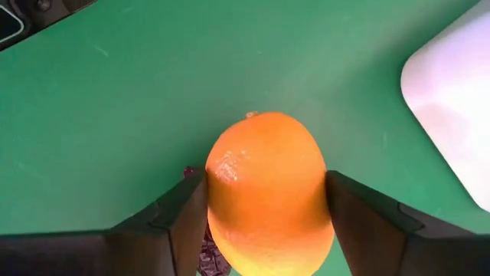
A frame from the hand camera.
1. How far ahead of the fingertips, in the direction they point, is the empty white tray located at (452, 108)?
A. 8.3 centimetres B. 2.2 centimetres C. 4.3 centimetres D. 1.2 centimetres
C
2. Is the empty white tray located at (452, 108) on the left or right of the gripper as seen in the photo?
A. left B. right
B
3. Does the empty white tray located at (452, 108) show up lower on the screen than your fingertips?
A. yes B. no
B
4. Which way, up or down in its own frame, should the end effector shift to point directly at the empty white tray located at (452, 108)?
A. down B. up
B
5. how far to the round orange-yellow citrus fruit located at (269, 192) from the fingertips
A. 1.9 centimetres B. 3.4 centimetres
A
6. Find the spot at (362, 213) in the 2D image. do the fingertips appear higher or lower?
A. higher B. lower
A
